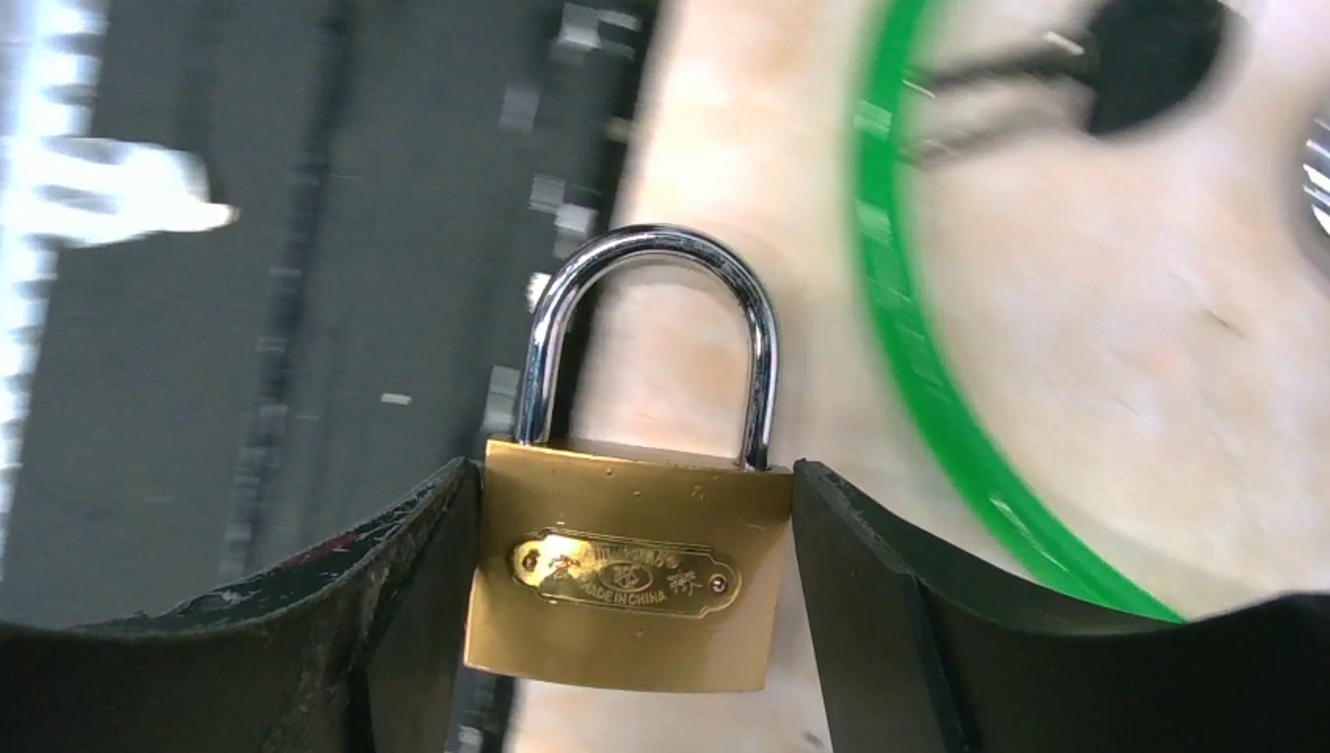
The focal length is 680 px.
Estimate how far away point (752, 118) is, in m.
0.152
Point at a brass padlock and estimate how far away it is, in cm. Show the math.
Position in the image: (625, 589)
Opposite edges: (615, 687), (666, 225)
Size in pixels = sqrt((666 - 615)^2 + (687 - 225)^2) = 465 px
True size ≈ 9.5 cm
Depth = focal length * true size / size in pixels = 680 * 9.5 / 465 = 13.9 cm
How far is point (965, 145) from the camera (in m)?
0.152
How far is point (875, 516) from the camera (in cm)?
10.8
